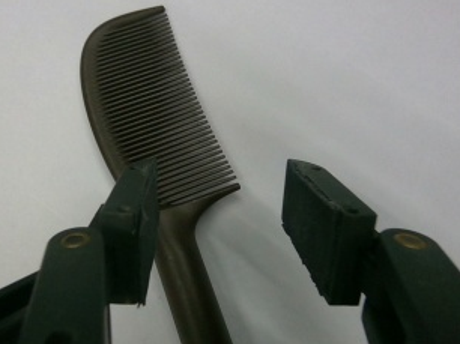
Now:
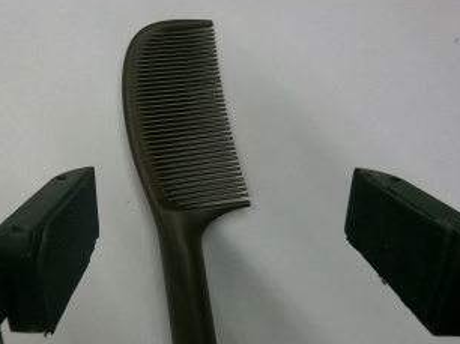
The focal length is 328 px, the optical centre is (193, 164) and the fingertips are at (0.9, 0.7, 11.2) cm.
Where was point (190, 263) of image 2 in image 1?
[186, 263]
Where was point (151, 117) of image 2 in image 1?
[117, 114]
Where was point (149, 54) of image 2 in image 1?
[105, 54]
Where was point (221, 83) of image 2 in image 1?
[186, 67]
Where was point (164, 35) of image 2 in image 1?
[116, 32]
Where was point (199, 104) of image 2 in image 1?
[166, 93]
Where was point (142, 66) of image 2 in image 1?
[99, 67]
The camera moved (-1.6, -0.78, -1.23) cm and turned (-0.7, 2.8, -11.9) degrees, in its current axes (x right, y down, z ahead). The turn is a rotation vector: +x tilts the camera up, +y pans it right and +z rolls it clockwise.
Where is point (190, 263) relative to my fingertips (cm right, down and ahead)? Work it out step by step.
Match in image 1: (186, 263)
Lens distortion: small
Corrected for the turn = (186, 263) rotated by (0.7, -2.8, 11.9) degrees = (150, 254)
Parallax in x = 150 − 190 = -40 px
Pixels from centre = 150 − 193 = -43 px
Depth = (focal length × move right − pixels from centre × move ahead) ÷ parallax = (328 × (-1.6) − (-43) × (-1.23)) ÷ (-40) = (-524.8 − 52.89) ÷ (-40) = -577.69 ÷ (-40) = 14.4 cm
Right of the camera = (x − centre x) × depth ÷ focal length = (190 − 193) × 14.4 ÷ 328 = -0.1 cm
Down from the camera = (y − centre y) × depth ÷ focal length = (263 − 164) × 14.4 ÷ 328 = 4.3 cm
From the fingertips = (right, down, depth) − fingertips = (-0.1, 4.3, 14.4) − (0.9, 0.7, 11.2) = (-1.0, 3.6, 3.2) cm
Would the fingertips close on that exact spot? no
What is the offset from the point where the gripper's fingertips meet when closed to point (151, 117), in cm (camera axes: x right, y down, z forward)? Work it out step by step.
Match in image 1: (117, 114)
Lens distortion: small
Corrected for the turn = (117, 114) rotated by (0.7, -2.8, 11.9) degrees = (112, 93)
Parallax in x = 112 − 151 = -39 px
Pixels from centre = 112 − 193 = -81 px
Depth = (focal length × move right − pixels from centre × move ahead) ÷ parallax = (328 × (-1.6) − (-81) × (-1.23)) ÷ (-39) = (-524.8 − 99.63) ÷ (-39) = -624.43 ÷ (-39) = 16.0 cm
Right of the camera = (x − centre x) × depth ÷ focal length = (151 − 193) × 16.0 ÷ 328 = -2.0 cm
Down from the camera = (y − centre y) × depth ÷ focal length = (117 − 164) × 16.0 ÷ 328 = -2.3 cm
From the fingertips = (right, down, depth) − fingertips = (-2.0, -2.3, 16.0) − (0.9, 0.7, 11.2) = (-2.9, -3.0, 4.8) cm
Would the fingertips close on that exact spot? no
